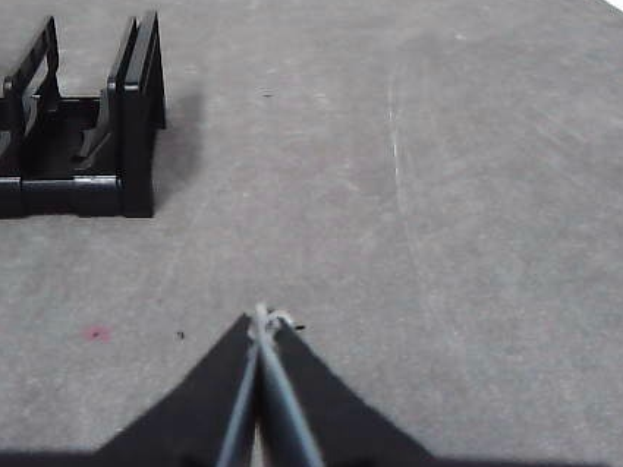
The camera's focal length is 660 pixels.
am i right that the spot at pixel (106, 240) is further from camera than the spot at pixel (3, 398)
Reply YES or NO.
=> YES
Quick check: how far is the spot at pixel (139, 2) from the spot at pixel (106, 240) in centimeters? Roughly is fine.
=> 40 centimeters
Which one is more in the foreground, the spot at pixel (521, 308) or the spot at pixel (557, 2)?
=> the spot at pixel (521, 308)
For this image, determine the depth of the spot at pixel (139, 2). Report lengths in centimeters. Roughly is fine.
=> 65 centimeters
